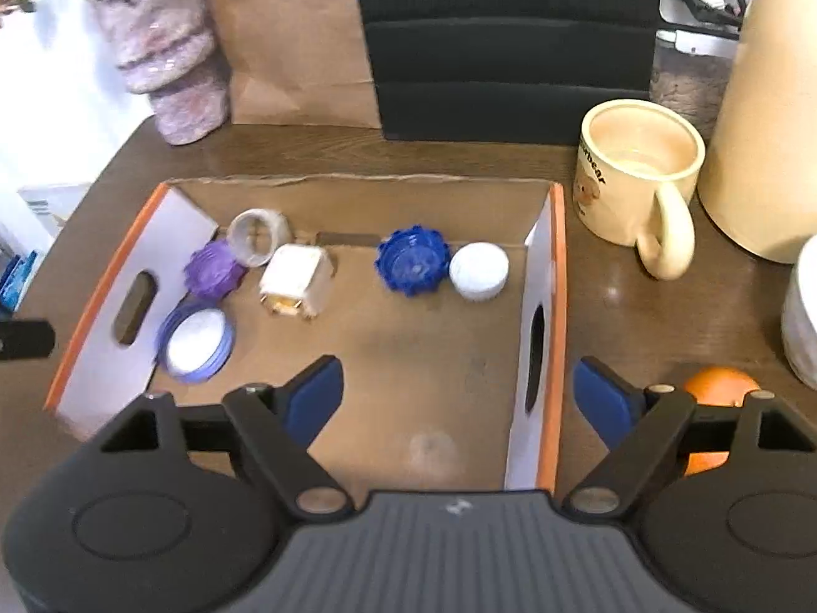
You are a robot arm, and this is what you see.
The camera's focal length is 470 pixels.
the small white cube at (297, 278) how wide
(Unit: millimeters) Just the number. 52
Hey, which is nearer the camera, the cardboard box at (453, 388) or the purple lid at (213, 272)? cardboard box
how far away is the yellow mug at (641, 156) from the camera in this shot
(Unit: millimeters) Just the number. 366
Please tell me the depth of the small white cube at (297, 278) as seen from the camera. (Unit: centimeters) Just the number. 31.8
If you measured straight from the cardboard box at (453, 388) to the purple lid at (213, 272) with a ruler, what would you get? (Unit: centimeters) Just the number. 21.5
